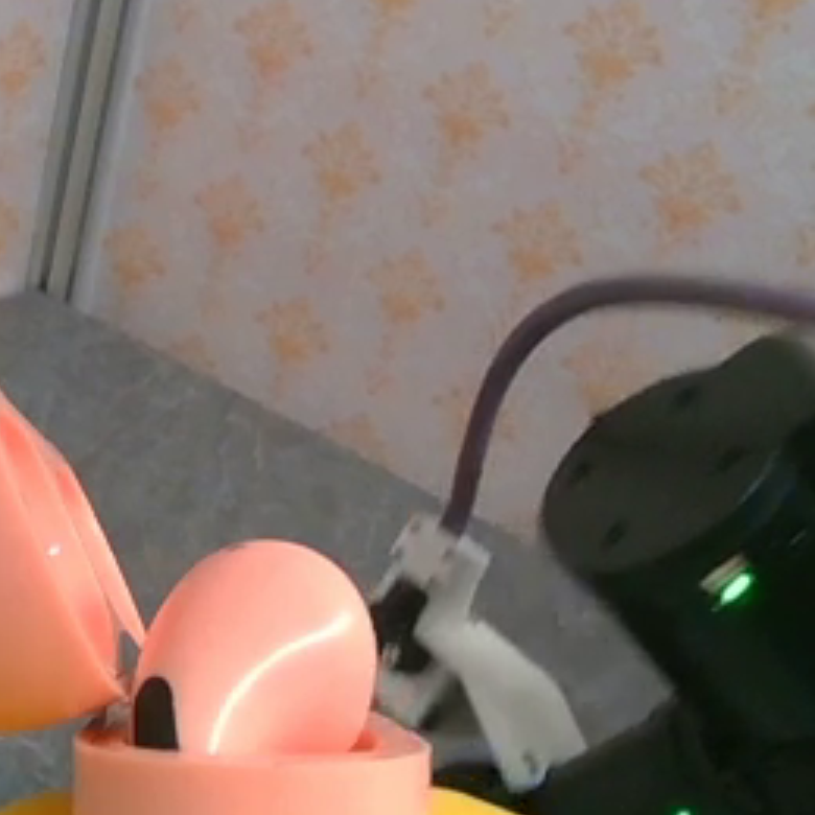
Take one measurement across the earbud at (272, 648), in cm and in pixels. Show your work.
Physical span ≈ 1.5 cm
Opposite edges: (142, 648), (374, 648)
Span in pixels = 374 − 142 = 232 px
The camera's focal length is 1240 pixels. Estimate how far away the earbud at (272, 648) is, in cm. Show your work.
Distance from the camera = focal length × physical span ÷ span in pixels = 1240 × 1.5 ÷ 232 = 8.0 cm
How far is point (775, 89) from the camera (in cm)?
65.9
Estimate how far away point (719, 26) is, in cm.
66.5
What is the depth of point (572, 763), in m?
0.312
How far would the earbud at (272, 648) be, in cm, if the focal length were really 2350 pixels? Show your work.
Distance from the camera = focal length × physical span ÷ span in pixels = 2350 × 1.5 ÷ 232 = 15.2 cm
